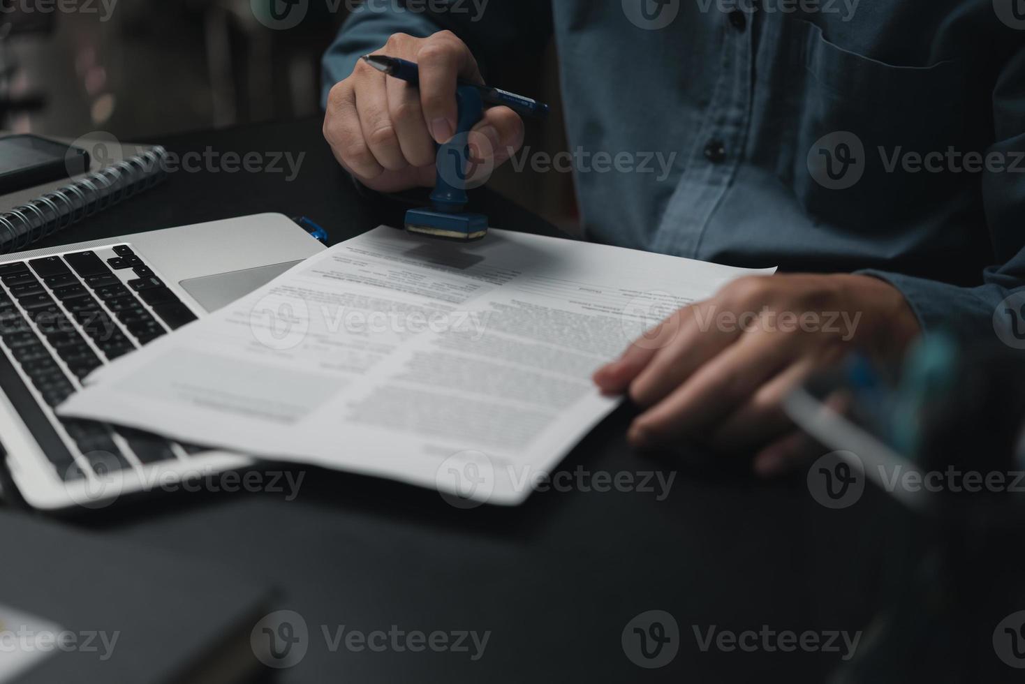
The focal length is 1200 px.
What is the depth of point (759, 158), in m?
0.883
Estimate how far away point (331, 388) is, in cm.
56.6
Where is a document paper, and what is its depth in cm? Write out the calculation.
Position in the image: (406, 359)
Edge pixels: (63, 411), (770, 272)
Apparent span = √((770 - 63)² + (411 - 272)²) = 721 px
True span ≈ 35.3 cm
Depth = focal length × true span / apparent span = 1200 × 35.3 / 721 = 58.8 cm
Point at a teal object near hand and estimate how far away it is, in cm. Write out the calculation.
Position in the image: (453, 180)
Edge pixels: (443, 238), (472, 88)
Apparent span = √((472 - 443)² + (238 - 88)²) = 153 px
True span ≈ 9.6 cm
Depth = focal length × true span / apparent span = 1200 × 9.6 / 153 = 75.3 cm
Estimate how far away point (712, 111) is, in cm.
90.1
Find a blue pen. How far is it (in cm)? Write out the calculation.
Position in the image: (485, 91)
Edge pixels: (362, 58), (547, 112)
Apparent span = √((547 - 362)² + (112 - 58)²) = 193 px
True span ≈ 11.9 cm
Depth = focal length × true span / apparent span = 1200 × 11.9 / 193 = 74.0 cm
